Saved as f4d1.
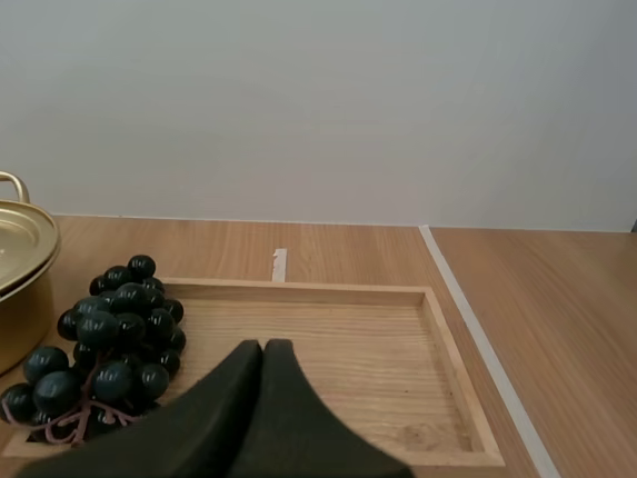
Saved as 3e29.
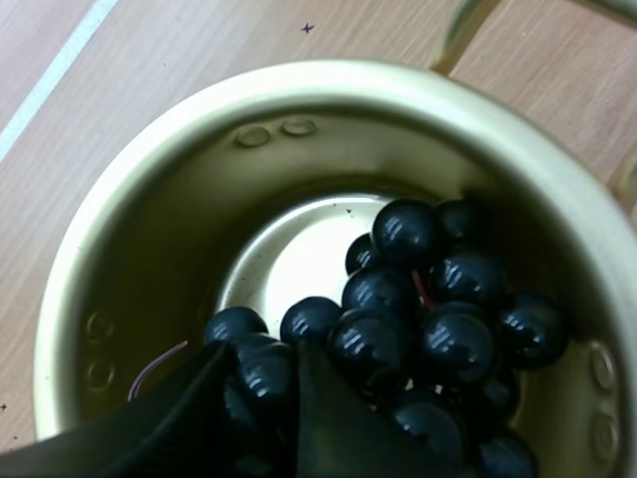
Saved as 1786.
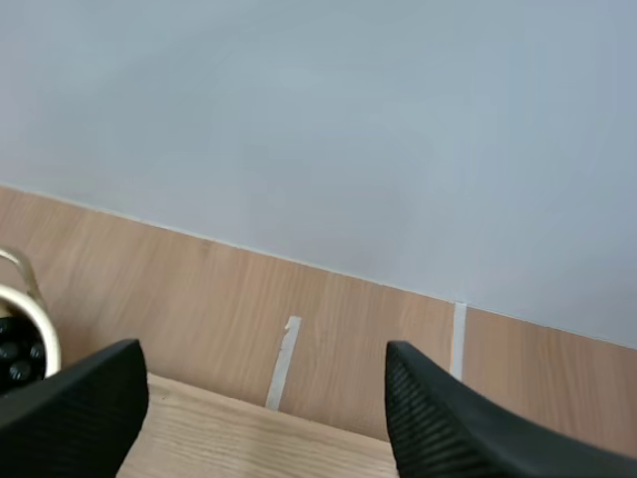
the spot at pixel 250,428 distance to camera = 14.3in
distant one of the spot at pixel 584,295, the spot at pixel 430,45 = the spot at pixel 584,295
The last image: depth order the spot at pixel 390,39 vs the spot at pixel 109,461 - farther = the spot at pixel 390,39
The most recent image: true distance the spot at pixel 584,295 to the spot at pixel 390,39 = 11.8in
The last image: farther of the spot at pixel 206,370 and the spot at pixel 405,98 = the spot at pixel 206,370
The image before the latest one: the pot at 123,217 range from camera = 5.1in
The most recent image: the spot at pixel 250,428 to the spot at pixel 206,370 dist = 2.7in
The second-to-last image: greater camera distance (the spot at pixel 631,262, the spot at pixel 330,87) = the spot at pixel 330,87
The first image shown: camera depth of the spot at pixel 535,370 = 12.5in
